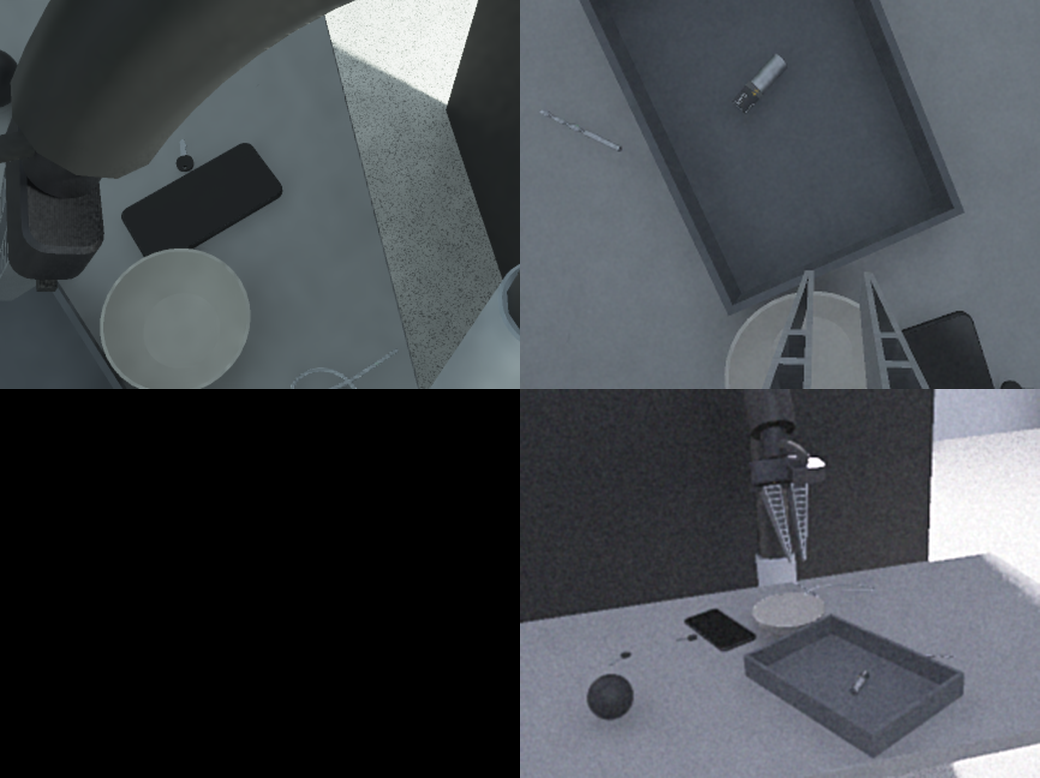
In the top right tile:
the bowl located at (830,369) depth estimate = 29 cm
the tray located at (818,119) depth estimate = 30 cm
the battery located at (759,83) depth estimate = 29 cm
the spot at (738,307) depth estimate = 27 cm
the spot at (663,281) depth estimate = 31 cm
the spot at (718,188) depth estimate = 31 cm
